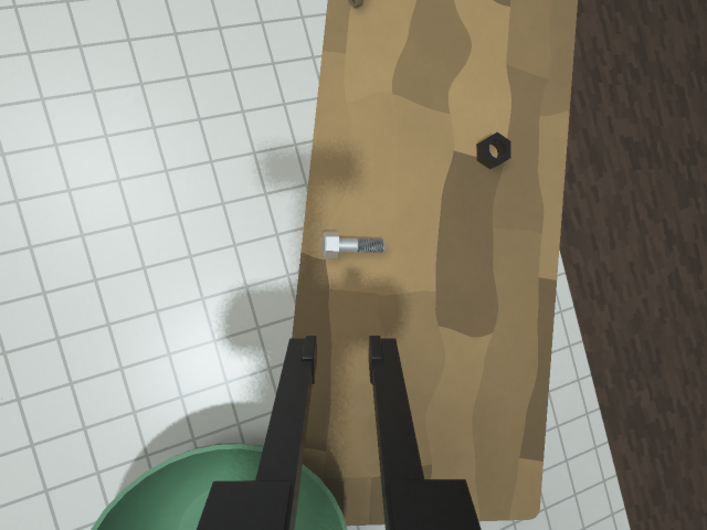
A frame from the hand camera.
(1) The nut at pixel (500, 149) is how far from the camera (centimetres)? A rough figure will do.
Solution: 36 cm.
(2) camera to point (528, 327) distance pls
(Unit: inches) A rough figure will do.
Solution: 15 in.
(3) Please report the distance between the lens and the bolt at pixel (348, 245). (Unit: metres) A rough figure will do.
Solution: 0.32 m.
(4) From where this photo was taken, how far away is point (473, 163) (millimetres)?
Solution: 364 mm.
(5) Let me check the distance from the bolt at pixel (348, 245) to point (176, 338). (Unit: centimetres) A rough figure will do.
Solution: 15 cm.
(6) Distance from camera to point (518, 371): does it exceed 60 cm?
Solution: No.
